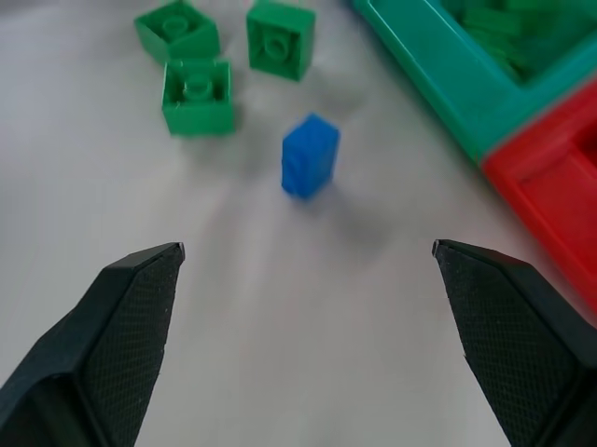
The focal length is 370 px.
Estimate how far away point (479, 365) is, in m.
0.081
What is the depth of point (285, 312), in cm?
15.5
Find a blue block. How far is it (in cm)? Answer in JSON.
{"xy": [311, 155], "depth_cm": 15.0}
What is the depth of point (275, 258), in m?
0.166
